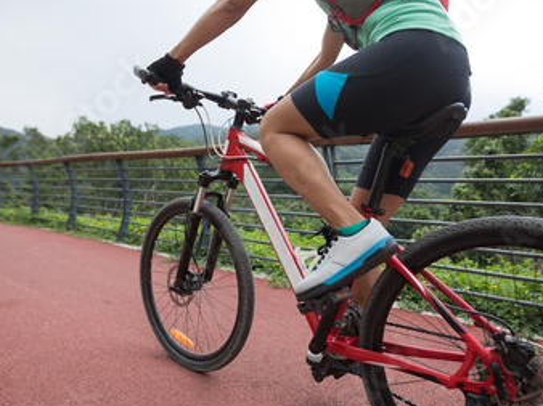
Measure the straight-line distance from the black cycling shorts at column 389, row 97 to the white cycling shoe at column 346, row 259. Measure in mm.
348 millimeters
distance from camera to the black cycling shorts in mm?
818 millimeters
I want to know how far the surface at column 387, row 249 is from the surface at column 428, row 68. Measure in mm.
373 millimeters
